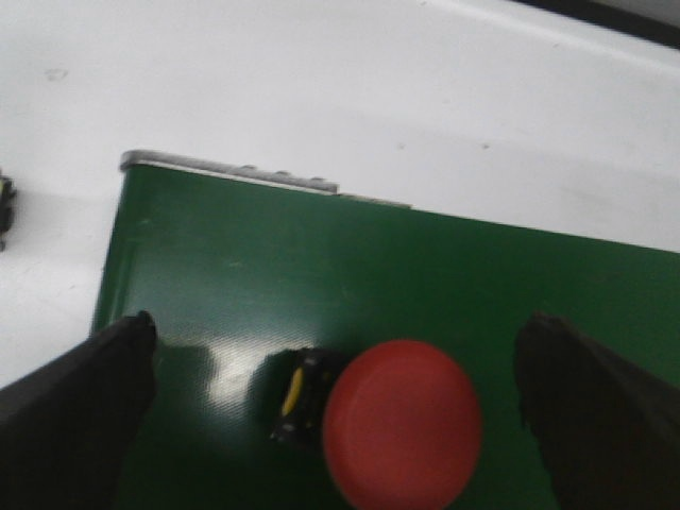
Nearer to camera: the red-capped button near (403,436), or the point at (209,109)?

red-capped button near (403,436)

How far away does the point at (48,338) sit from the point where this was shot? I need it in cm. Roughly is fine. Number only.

23

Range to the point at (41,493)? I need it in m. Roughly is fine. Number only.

0.07

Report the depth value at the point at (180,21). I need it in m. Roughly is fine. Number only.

0.28

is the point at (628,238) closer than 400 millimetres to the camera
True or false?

True

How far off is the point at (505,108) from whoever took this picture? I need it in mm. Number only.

322

